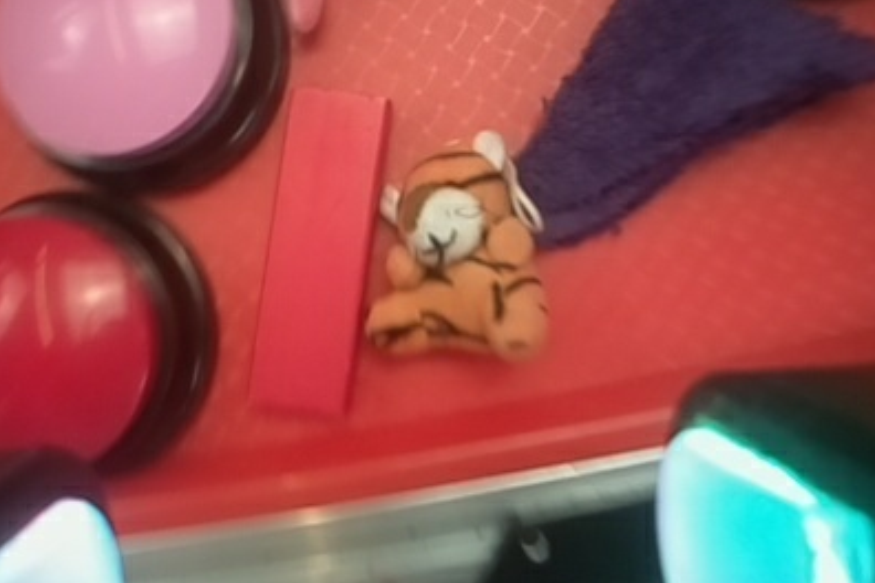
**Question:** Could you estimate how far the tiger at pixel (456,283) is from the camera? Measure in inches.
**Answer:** Roughly 7.5 inches from the viewpoint.

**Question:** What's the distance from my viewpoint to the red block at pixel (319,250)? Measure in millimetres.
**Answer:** Roughly 204 millimetres from the viewpoint.

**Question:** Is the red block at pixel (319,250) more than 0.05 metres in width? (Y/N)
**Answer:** N

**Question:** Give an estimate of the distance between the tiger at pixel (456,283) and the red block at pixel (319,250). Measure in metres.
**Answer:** Straight line: 0.040 metres.

